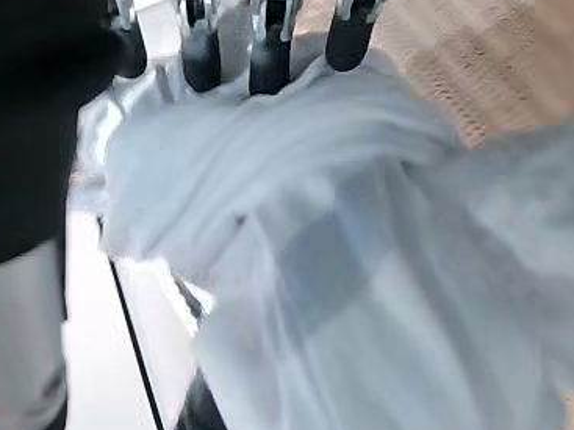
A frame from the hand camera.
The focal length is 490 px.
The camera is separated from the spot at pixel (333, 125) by 5.4 inches.
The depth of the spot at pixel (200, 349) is 5.0 inches.
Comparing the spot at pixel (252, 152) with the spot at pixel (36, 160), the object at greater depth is the spot at pixel (252, 152).
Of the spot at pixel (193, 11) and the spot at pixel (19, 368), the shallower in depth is the spot at pixel (19, 368).
